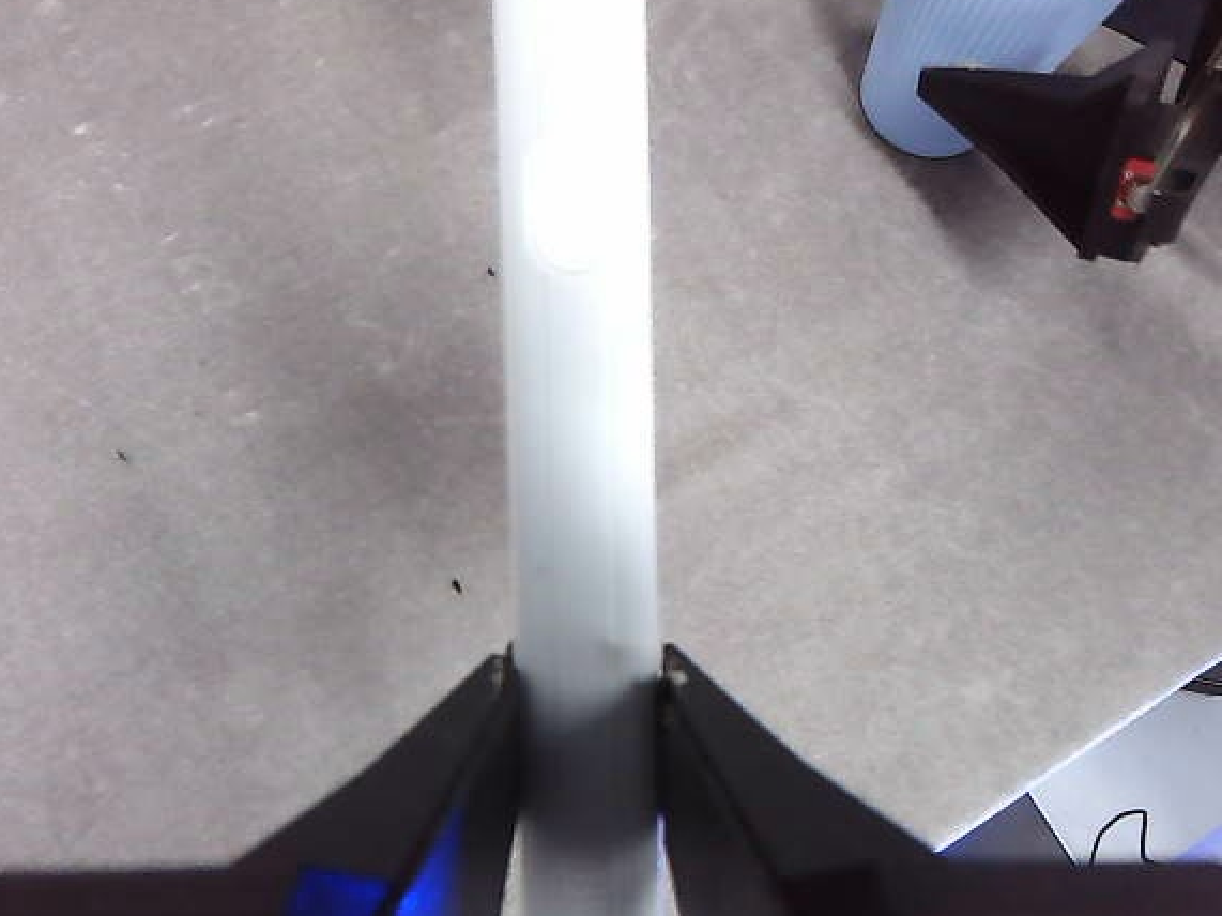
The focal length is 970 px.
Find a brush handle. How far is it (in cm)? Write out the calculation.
Location: (576, 394)
Opposite edges: (508, 483), (654, 479)
Size in the image = √((654 − 508)² + (483 − 479)²) = 146 px
True size ≈ 1.8 cm
Distance = focal length × true size / size in the image = 970 × 1.8 / 146 = 12.0 cm
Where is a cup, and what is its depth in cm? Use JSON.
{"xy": [957, 54], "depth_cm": 34.3}
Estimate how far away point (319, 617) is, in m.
0.330
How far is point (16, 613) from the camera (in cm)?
32.4
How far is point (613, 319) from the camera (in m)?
0.114
